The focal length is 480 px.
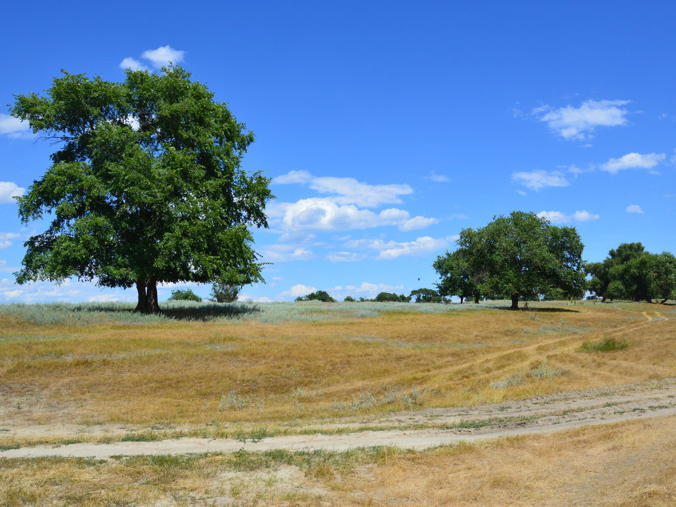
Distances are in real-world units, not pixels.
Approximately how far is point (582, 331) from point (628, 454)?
33.8 meters

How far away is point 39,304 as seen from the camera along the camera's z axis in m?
38.5

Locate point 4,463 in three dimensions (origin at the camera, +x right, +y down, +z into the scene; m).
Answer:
(-6.65, 4.20, 9.83)

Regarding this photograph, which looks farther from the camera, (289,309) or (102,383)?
(289,309)

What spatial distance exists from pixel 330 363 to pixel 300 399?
4693 mm

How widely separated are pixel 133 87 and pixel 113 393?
1129 inches

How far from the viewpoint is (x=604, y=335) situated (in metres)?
29.0

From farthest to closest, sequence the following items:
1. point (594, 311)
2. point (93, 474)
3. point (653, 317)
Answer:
point (594, 311) → point (653, 317) → point (93, 474)

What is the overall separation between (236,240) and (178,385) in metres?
18.0

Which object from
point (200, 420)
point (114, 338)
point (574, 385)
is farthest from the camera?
point (114, 338)

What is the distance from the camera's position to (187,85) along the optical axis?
126 ft

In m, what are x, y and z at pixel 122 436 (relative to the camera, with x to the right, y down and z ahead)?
(-5.46, 4.67, 12.42)

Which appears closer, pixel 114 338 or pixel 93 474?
pixel 93 474

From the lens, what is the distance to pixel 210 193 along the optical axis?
36927mm

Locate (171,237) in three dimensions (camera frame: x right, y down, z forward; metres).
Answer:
(-11.22, -1.08, 32.81)

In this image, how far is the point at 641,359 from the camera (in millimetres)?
21815

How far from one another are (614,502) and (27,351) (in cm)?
2350

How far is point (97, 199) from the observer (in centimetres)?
3471

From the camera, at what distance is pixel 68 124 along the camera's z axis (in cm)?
3639

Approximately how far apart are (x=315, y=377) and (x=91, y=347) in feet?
36.0

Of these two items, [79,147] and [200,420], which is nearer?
[200,420]

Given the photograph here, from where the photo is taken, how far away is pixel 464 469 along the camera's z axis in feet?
30.0

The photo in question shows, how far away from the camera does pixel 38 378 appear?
63.8ft
